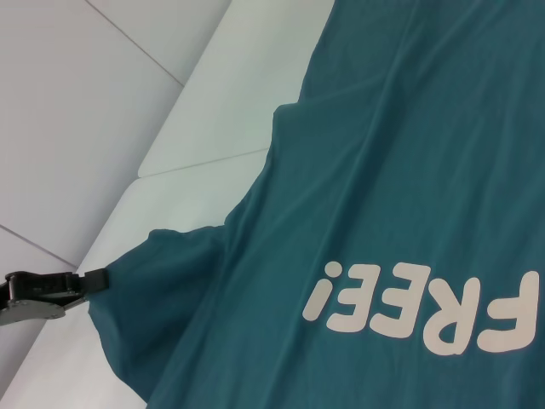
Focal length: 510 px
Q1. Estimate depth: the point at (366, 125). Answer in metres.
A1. around 0.48 metres

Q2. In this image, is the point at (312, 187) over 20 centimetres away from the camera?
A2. yes

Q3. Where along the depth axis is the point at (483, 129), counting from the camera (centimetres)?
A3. around 38 centimetres

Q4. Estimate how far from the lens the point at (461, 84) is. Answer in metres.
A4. around 0.43 metres

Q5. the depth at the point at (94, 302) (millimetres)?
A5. around 455 millimetres

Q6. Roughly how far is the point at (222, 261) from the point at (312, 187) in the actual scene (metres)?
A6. around 0.12 metres

